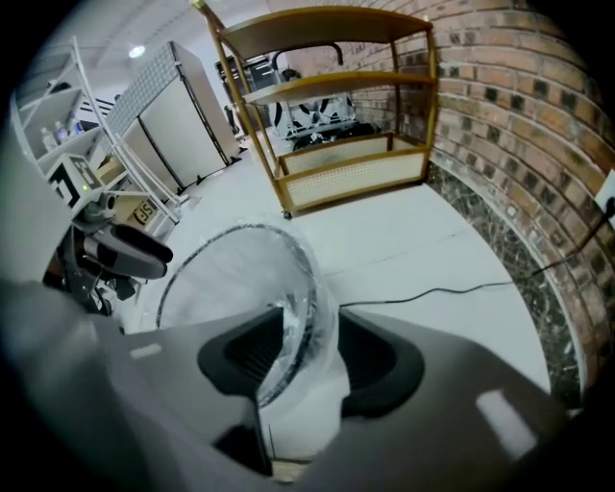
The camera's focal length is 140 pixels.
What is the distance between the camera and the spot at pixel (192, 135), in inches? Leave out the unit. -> 47.7
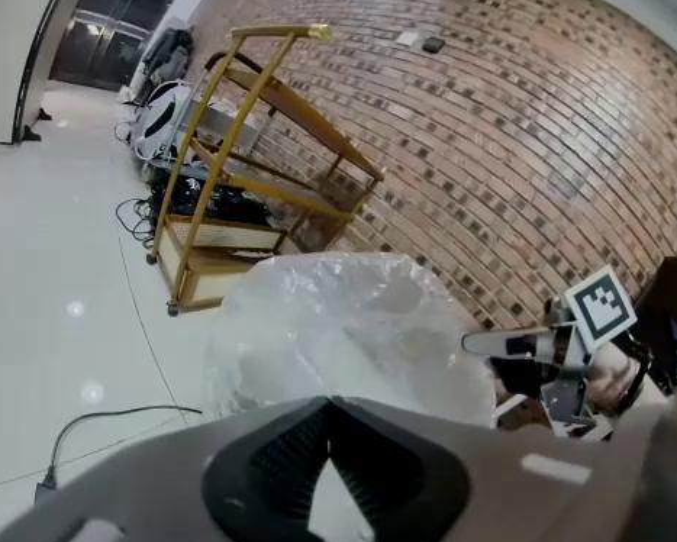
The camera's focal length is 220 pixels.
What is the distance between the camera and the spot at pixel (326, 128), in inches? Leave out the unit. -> 19.8
